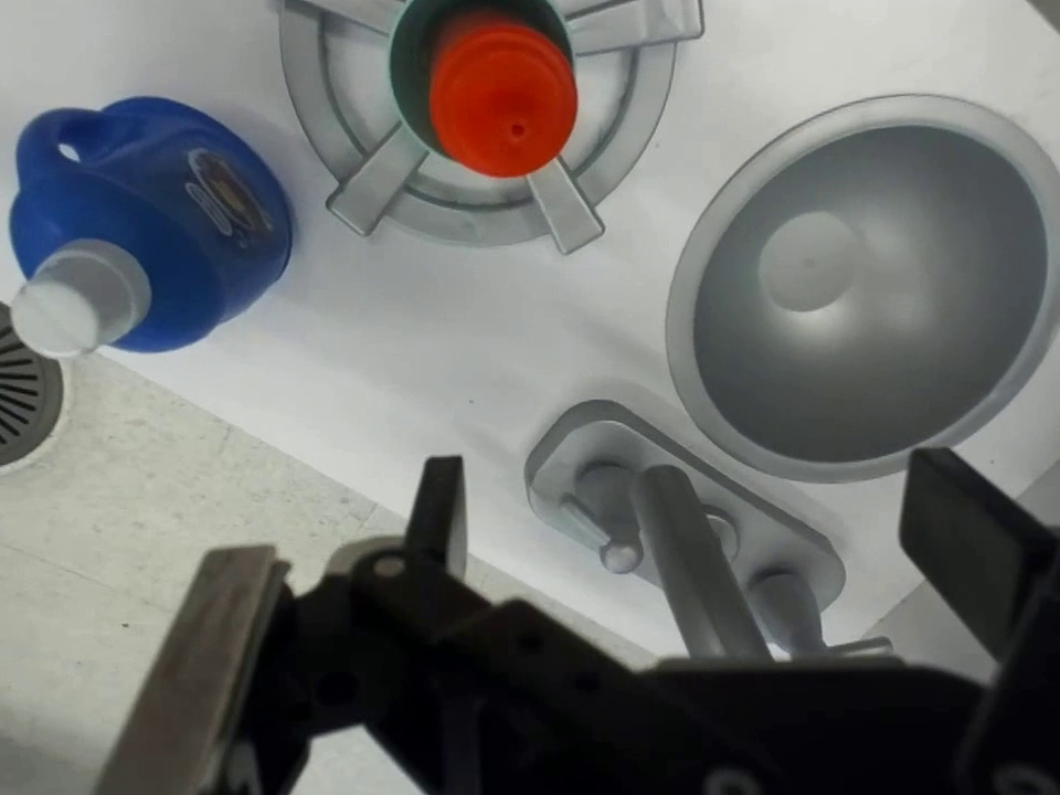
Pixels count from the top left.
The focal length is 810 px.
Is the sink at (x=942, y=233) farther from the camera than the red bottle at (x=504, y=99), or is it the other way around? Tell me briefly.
The sink is more distant.
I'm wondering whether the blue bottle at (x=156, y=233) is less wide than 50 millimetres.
No.
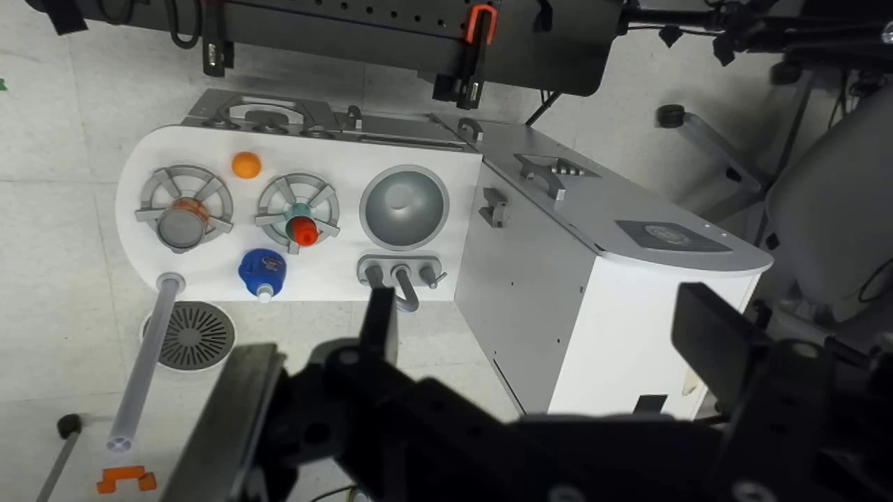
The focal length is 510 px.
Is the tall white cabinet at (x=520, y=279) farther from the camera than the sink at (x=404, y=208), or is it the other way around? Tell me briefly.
The sink is more distant.
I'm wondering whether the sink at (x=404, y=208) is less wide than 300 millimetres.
Yes.
